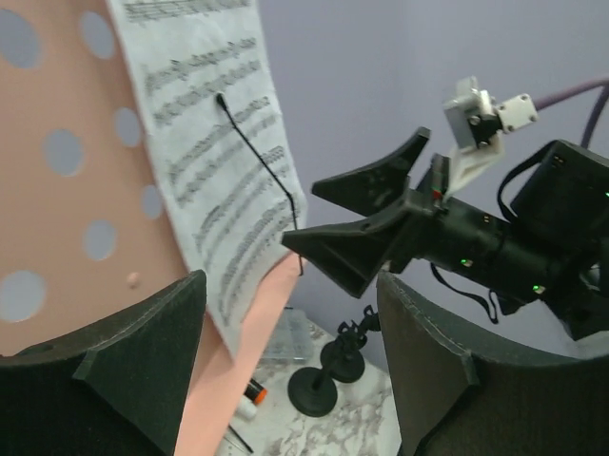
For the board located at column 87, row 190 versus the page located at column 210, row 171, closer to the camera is the board.
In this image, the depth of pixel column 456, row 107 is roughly nine inches.
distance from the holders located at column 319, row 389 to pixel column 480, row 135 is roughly twenty-eight inches
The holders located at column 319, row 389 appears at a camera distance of thirty-two inches.
